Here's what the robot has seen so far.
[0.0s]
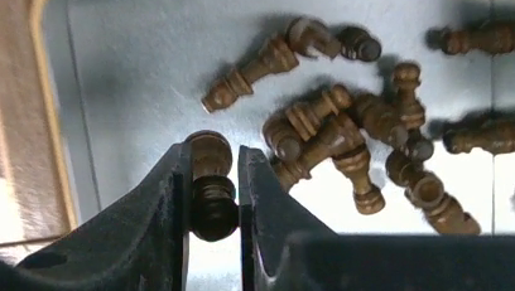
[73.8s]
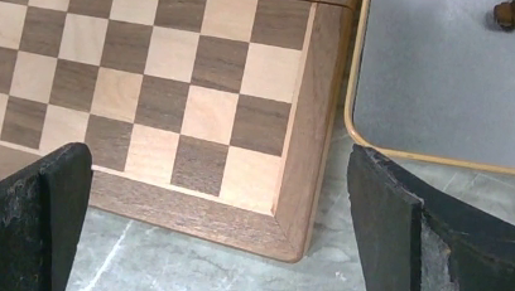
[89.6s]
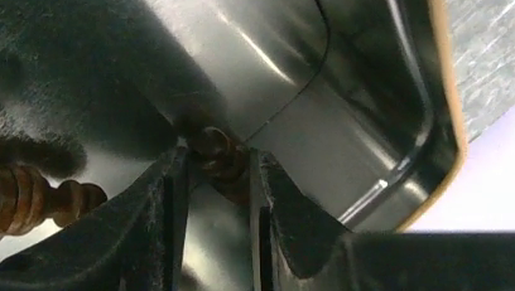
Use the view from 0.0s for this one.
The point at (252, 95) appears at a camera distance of twenty-three centimetres.
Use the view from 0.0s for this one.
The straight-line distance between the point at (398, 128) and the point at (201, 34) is nine centimetres.
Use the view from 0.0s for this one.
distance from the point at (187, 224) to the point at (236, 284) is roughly fourteen centimetres
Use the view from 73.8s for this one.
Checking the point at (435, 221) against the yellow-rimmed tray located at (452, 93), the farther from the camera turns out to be the yellow-rimmed tray located at (452, 93).
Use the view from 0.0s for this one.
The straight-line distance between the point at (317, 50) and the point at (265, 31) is three centimetres.
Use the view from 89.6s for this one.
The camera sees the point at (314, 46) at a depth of sixteen centimetres.
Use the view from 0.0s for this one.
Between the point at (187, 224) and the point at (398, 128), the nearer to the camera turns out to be the point at (187, 224).
